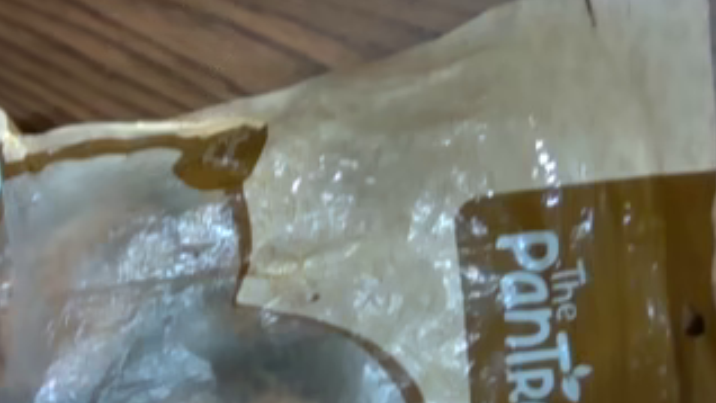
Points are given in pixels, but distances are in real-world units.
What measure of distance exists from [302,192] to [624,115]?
2.87 inches

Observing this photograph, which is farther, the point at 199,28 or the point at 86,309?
the point at 199,28

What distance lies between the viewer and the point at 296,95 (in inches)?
7.11

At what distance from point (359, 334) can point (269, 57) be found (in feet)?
0.249

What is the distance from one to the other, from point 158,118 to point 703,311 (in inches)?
5.74

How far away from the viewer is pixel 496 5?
0.586ft

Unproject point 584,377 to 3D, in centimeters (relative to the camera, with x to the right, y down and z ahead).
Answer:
(5.0, 3.9, 15.9)

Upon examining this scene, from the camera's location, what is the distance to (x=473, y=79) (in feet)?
0.543

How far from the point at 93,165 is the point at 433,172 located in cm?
8.0

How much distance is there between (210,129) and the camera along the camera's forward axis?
0.578 ft

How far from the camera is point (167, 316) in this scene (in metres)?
0.167

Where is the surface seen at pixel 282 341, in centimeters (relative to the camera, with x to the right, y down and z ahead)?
(-1.7, 3.2, 16.7)

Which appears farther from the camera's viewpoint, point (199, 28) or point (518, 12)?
point (199, 28)

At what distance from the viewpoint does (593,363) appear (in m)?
0.159

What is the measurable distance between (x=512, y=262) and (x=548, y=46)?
5.1 centimetres

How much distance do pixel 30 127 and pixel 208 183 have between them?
0.075 meters

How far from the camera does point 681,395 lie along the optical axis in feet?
0.529

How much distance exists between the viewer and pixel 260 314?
165mm

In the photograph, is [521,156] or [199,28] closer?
[521,156]

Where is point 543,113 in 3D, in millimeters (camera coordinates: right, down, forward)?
(40, -19, 159)

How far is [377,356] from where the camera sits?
0.545 ft
